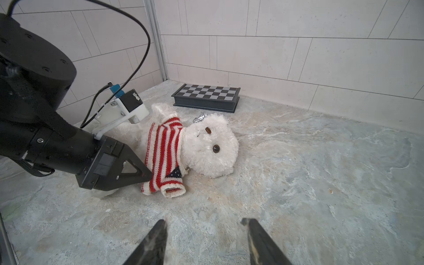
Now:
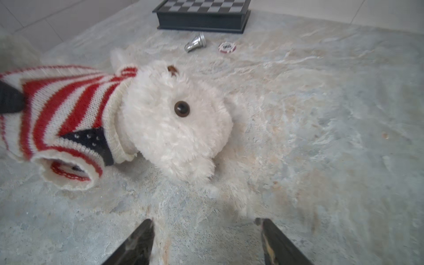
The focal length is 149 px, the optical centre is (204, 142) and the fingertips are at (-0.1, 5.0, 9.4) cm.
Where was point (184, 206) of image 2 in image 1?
[191, 239]
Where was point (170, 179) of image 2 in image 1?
[181, 219]
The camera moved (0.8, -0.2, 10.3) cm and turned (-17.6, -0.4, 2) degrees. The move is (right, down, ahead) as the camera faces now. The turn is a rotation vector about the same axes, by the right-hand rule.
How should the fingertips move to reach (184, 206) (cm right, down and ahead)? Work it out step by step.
Same point in image 1: (191, 239)
Lens distortion: small, but non-square pixels can throw off triangulation
Estimated depth ≈ 18.2 cm
Right of the camera ≈ -2.3 cm
Down from the camera ≈ 7.2 cm
Offset = (right, down, depth) - fingertips = (-2.3, 7.2, 18.2) - (-0.1, 5.0, 9.4) = (-2.2, 2.2, 8.8) cm
Is that point where the fingertips would close? no
